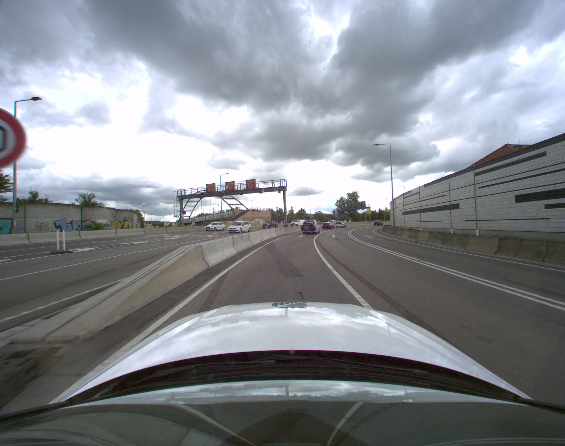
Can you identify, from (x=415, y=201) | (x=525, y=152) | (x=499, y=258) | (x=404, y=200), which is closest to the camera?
(x=499, y=258)

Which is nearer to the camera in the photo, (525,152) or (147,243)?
(525,152)

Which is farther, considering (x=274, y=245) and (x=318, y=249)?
(x=274, y=245)

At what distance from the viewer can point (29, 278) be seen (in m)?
6.32

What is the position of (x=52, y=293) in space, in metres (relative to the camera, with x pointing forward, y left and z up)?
(4.92, 5.43, -1.65)

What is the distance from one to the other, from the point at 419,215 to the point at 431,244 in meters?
7.08

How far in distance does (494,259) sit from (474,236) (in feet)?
12.3

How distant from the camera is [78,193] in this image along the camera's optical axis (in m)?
27.3

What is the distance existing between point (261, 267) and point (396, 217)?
28.3 meters

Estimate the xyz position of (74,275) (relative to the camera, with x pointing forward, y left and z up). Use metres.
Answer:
(6.65, 6.67, -1.67)

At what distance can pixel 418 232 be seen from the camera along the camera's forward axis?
1835cm

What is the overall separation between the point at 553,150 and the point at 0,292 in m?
19.1

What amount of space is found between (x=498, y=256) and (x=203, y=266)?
492 inches

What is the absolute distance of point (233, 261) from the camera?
8494 mm

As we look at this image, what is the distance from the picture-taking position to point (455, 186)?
49.7 feet

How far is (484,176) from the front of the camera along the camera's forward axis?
12.6 m

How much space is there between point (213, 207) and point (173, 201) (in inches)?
654

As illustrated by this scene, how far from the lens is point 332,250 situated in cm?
1151

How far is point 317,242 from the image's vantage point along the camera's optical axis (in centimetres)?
1586

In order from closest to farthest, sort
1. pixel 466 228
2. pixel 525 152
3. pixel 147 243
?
pixel 525 152, pixel 466 228, pixel 147 243

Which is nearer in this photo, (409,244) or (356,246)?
(356,246)

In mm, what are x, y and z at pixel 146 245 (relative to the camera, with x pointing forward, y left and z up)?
(15178, 10026, -1682)

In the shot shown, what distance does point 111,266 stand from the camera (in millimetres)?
7924
